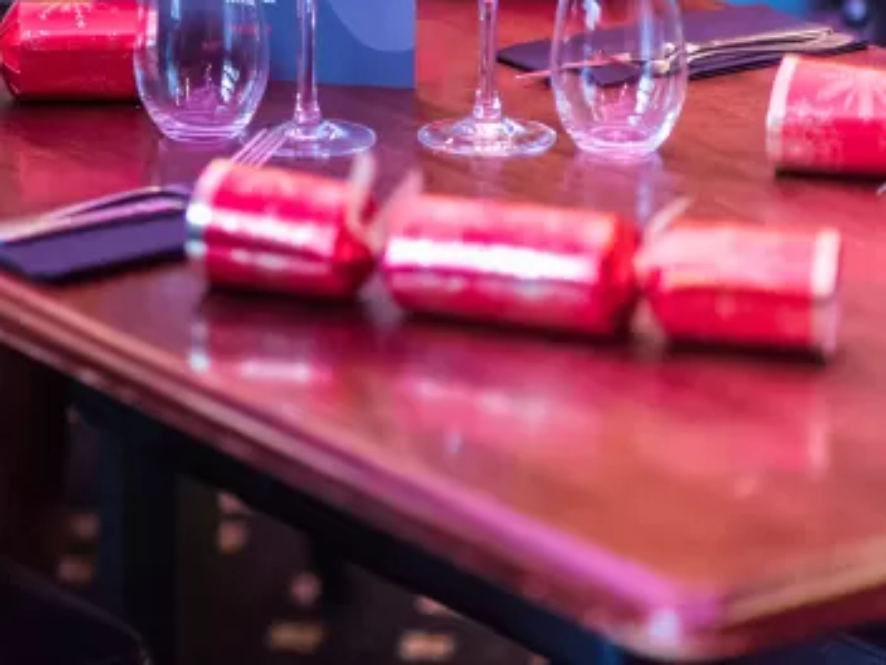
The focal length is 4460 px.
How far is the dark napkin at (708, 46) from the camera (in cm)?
243.3
